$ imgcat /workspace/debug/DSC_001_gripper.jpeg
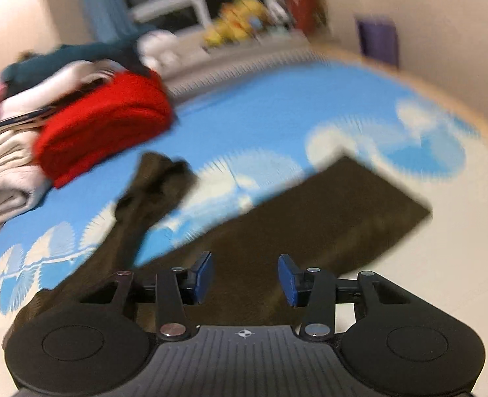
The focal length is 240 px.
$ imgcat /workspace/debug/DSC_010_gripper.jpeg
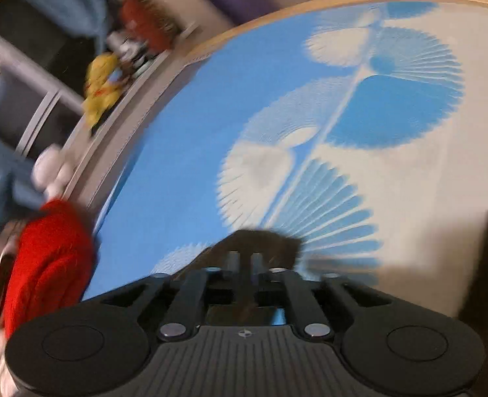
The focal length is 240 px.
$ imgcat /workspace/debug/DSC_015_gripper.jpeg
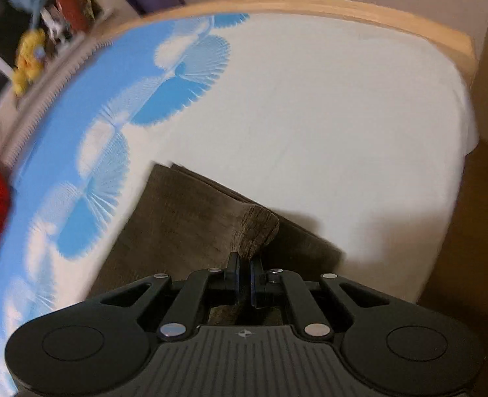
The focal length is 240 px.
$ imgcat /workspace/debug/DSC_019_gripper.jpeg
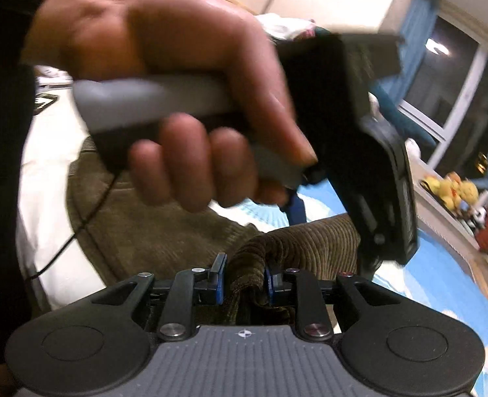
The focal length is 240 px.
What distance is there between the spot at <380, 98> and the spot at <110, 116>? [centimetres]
123.3

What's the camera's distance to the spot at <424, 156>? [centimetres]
184.7

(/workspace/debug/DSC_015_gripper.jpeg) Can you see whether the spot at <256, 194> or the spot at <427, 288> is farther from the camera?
spot at <256, 194>

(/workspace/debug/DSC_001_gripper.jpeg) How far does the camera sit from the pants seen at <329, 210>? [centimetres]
42.5

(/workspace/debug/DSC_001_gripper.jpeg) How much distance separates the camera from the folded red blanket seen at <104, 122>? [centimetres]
71.7

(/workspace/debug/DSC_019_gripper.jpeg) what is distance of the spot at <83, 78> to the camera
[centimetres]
8.3

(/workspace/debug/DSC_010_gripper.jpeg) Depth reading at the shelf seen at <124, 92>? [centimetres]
105.9

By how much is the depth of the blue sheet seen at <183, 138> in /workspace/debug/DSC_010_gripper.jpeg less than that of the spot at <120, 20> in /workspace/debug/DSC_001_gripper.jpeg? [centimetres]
77.5

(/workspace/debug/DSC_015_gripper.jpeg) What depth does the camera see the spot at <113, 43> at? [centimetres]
75.3

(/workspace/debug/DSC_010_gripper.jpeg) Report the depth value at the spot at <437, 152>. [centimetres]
17.9

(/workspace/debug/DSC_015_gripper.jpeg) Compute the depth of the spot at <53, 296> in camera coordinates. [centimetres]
34.7

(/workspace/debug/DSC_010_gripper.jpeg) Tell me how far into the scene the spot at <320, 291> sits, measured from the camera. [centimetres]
8.3

